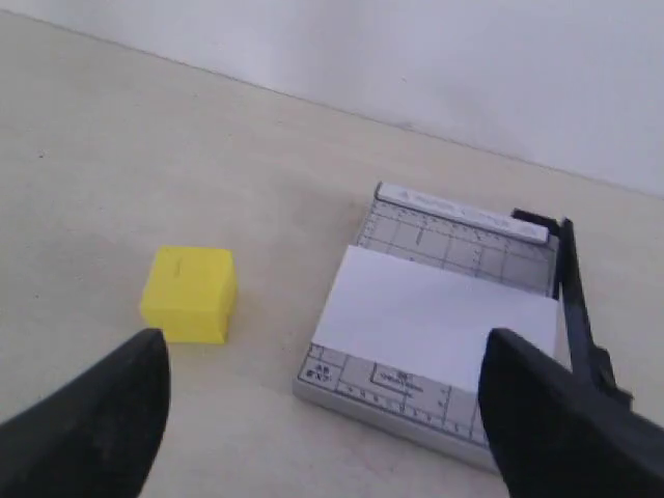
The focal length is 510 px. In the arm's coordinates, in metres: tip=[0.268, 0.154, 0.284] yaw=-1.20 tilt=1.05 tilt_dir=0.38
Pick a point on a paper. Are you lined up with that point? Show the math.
Paper: at (411, 316)
Where the gripper would land if lowered straight down: below the picture
Gap right in the picture ~ 0.070 m
Gap up in the picture ~ 0.161 m
Picture right, in the arm's axes = (cos(yaw), sin(yaw)) = (cos(-1.20), sin(-1.20)) = (0.362, -0.932)
Picture up, in the arm's axes = (-sin(yaw), cos(yaw)) = (0.932, 0.362)
Move = gap right * picture right + gap up * picture up = 0.070 * (0.362, -0.932) + 0.161 * (0.932, 0.362) = (0.175, -0.007) m
Goal = tip + move = (0.268, 0.154) + (0.175, -0.007) = (0.443, 0.147) m
Length of the move = sqrt(0.175**2 + (-0.007)**2) = 0.175 m
Lined up (within 0.02 m)? 0.175 >= 0.02, so no
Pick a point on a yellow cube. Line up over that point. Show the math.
Yellow cube: at (190, 293)
Where the gripper would land if lowered straight down: below the picture
Gap right in the picture ~ -0.110 m
Gap up in the picture ~ 0.168 m
Picture right, in the arm's axes = (cos(yaw), sin(yaw)) = (cos(-1.20), sin(-1.20)) = (0.362, -0.932)
Picture up, in the arm's axes = (-sin(yaw), cos(yaw)) = (0.932, 0.362)
Move = gap right * picture right + gap up * picture up = -0.110 * (0.362, -0.932) + 0.168 * (0.932, 0.362) = (0.117, 0.163) m
Goal = tip + move = (0.268, 0.154) + (0.117, 0.163) = (0.385, 0.317) m
Length of the move = sqrt(0.117**2 + 0.163**2) = 0.201 m
Lined up already (within 0.02 m)? 0.201 >= 0.02, so no
